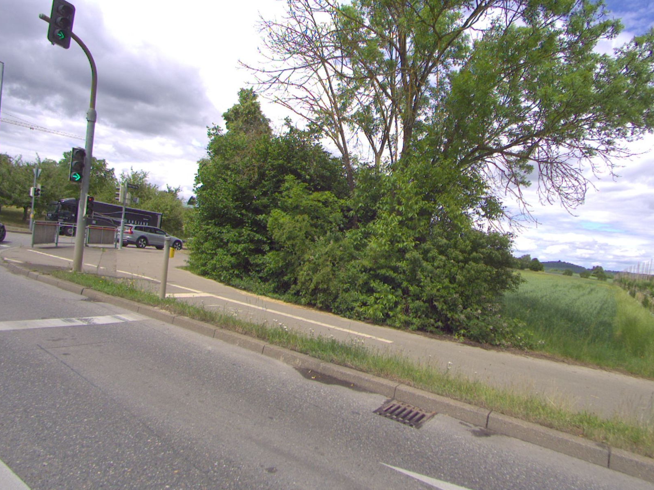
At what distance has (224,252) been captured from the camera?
14.4 m

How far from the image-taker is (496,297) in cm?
1051

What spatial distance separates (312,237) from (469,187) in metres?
4.87

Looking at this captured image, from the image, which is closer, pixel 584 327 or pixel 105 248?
pixel 584 327

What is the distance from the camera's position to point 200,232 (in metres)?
16.0

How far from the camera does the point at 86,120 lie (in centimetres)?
1053

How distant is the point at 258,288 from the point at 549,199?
28.8 ft

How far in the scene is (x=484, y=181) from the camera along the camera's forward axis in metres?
12.3

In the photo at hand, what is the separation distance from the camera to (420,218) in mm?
12053

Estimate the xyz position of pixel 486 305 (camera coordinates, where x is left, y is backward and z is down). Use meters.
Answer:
(-4.22, -10.42, 1.54)

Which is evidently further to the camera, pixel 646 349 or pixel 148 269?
pixel 148 269

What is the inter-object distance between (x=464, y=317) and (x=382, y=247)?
272cm

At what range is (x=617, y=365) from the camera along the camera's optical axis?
9.13 m

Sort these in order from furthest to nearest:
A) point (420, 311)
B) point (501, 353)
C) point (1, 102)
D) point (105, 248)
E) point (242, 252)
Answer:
point (1, 102)
point (105, 248)
point (242, 252)
point (420, 311)
point (501, 353)

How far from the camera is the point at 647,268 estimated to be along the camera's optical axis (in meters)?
29.5

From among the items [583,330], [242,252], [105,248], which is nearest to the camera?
[242,252]

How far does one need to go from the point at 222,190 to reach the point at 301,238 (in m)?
5.76

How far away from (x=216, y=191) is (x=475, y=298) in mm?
10485

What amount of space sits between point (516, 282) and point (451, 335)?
2380 mm

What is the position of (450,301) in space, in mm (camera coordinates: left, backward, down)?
(-3167, -10142, 1403)

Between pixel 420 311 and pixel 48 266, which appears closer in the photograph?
pixel 420 311

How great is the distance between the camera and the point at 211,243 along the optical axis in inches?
578

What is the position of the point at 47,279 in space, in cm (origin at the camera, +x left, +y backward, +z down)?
(617, -929, 75)
